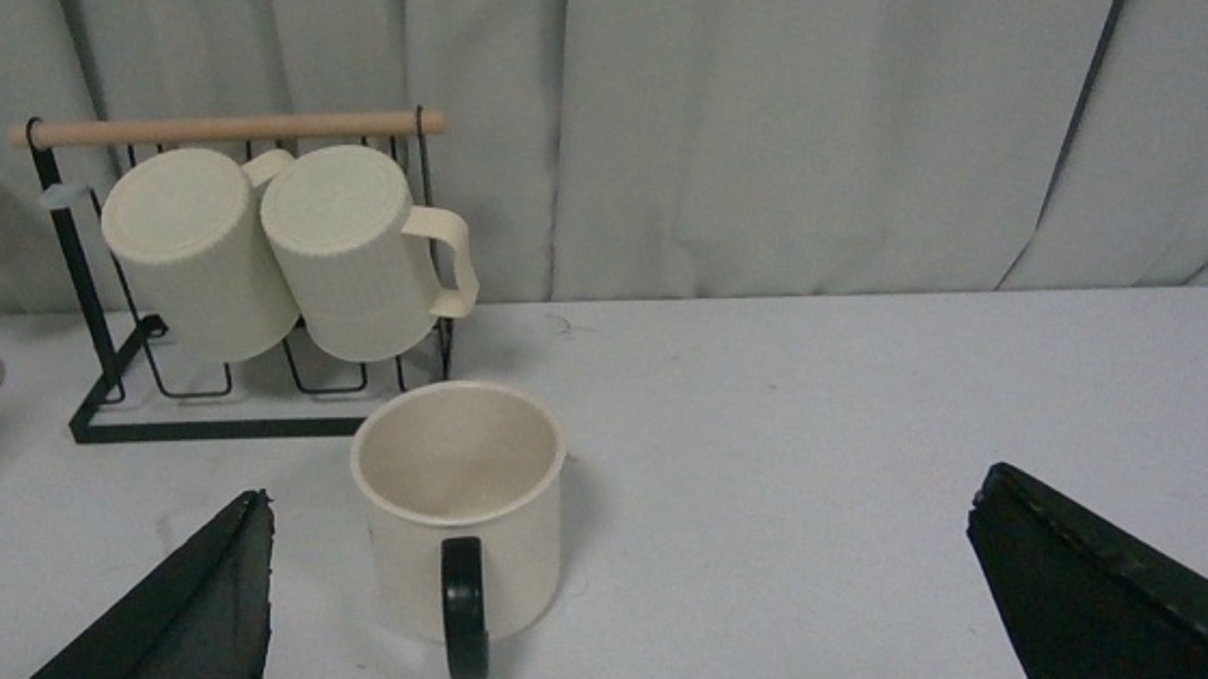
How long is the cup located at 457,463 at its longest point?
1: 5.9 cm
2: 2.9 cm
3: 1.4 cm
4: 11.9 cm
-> 4
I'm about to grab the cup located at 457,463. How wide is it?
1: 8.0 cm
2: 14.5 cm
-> 1
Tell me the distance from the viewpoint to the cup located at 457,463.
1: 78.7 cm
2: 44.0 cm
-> 2
